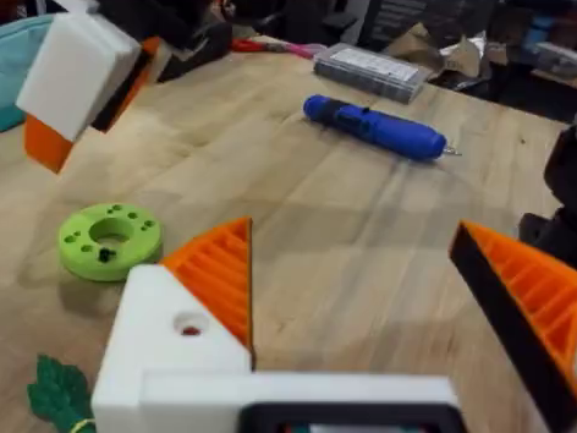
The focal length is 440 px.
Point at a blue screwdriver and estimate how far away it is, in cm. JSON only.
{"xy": [405, 137], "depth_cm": 59.5}
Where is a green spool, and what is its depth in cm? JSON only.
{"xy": [111, 233], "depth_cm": 41.3}
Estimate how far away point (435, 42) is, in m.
1.546
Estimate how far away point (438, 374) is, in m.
0.342
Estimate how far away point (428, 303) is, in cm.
40.0
